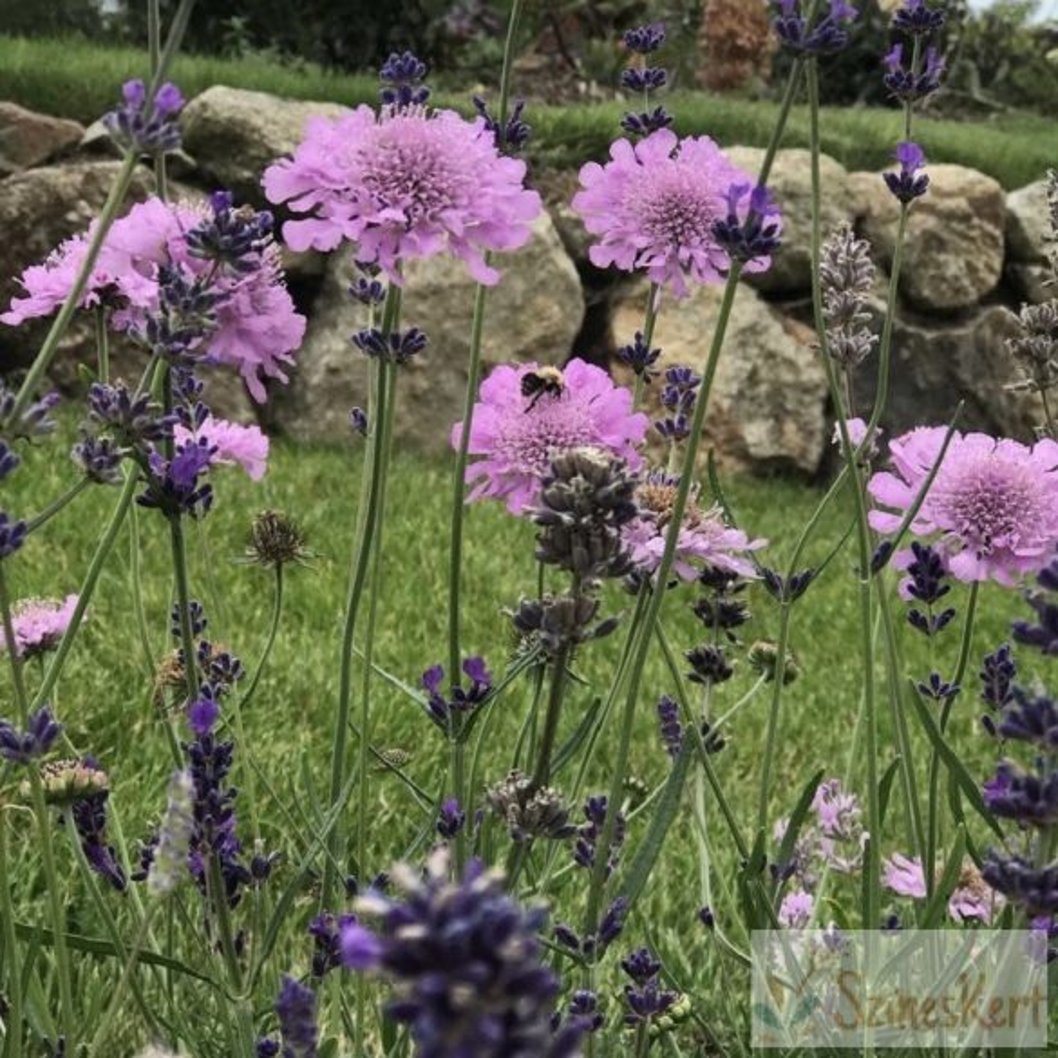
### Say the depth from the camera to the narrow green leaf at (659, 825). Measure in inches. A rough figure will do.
About 18 in

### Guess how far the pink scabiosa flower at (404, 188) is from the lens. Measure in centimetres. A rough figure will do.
About 46 cm

